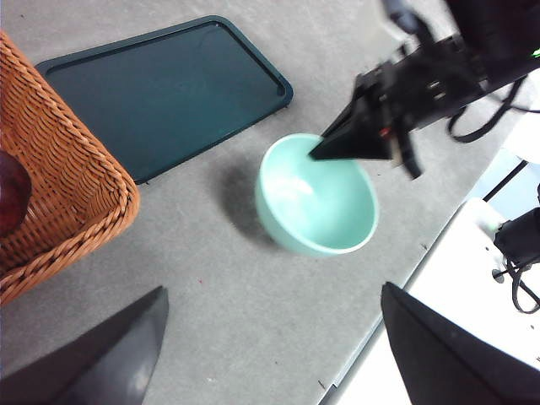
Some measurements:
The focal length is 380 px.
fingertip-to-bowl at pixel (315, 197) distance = 297 mm
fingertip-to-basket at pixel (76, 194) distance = 263 mm
